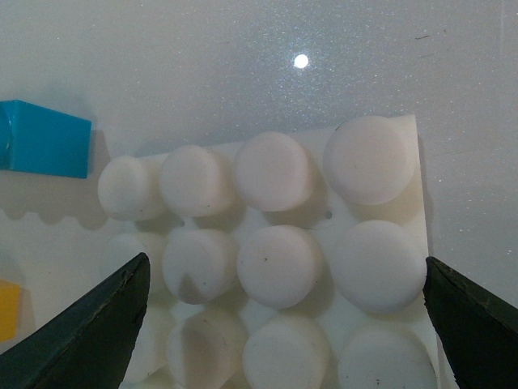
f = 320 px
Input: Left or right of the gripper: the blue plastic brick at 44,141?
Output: left
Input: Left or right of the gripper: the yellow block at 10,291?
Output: left
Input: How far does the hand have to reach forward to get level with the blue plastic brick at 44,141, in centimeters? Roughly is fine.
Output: 7 cm
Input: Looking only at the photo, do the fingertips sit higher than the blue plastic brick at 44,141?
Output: no
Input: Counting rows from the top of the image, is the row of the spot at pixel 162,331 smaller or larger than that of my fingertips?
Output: larger
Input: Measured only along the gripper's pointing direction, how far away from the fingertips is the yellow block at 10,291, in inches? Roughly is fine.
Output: 2 in
